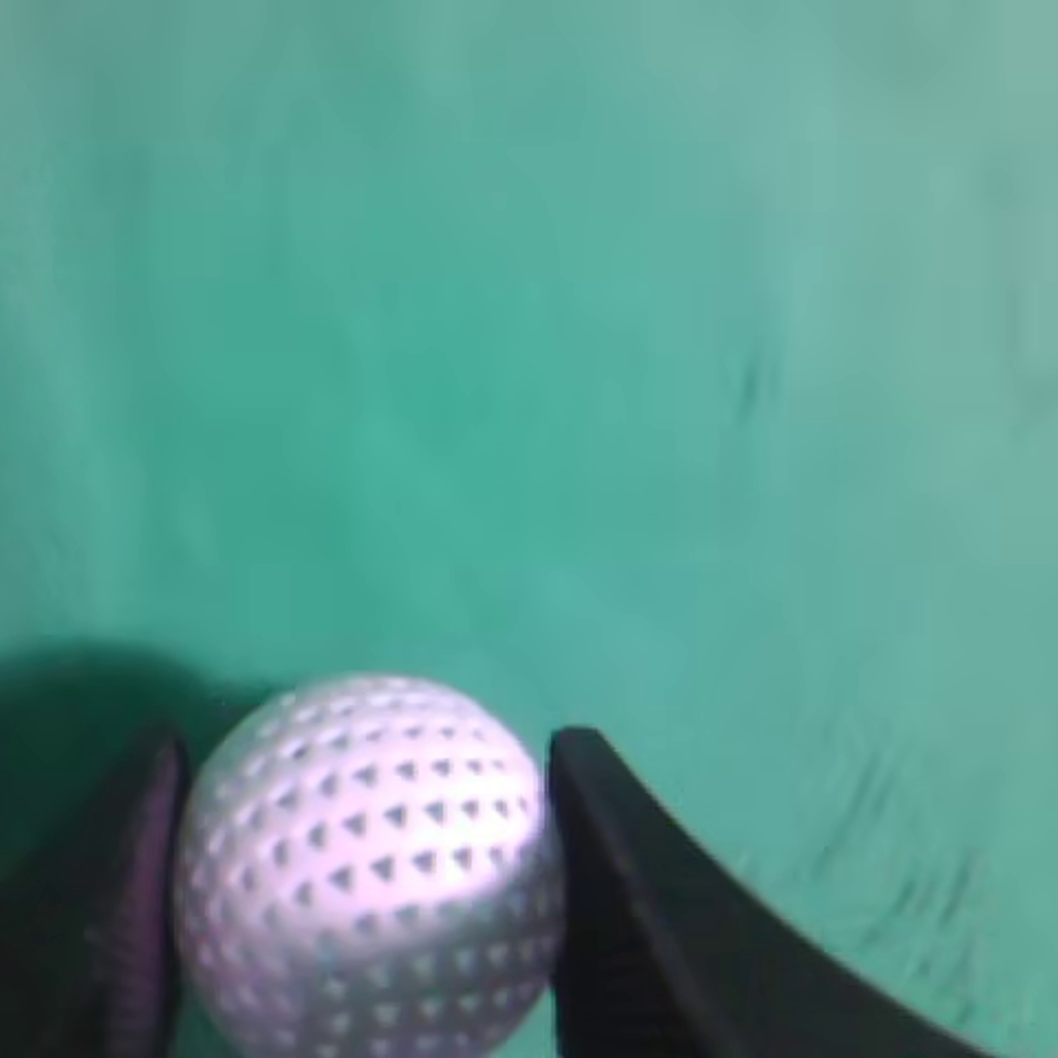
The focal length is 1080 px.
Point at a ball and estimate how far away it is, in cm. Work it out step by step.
Position in the image: (369, 860)
Edges: (177, 866), (560, 866)
Apparent span = 560 - 177 = 383 px
Real span ≈ 3.5 cm
Depth = focal length · real span / apparent span = 1080 · 3.5 / 383 = 9.9 cm
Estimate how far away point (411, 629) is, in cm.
17.9
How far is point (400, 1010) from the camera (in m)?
0.089
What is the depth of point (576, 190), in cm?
16.4
